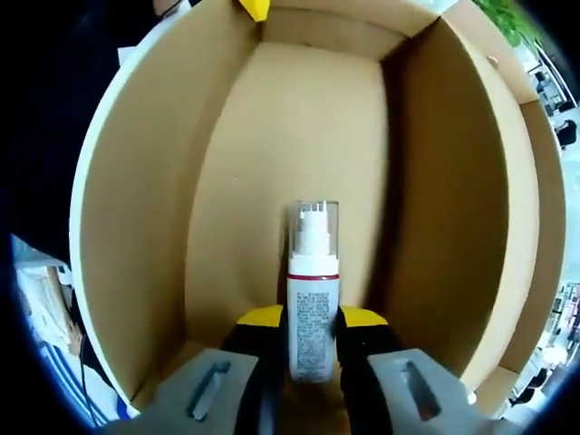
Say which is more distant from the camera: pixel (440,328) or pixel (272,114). pixel (272,114)
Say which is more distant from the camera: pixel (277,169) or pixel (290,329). pixel (277,169)
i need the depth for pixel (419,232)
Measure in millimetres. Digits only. 115
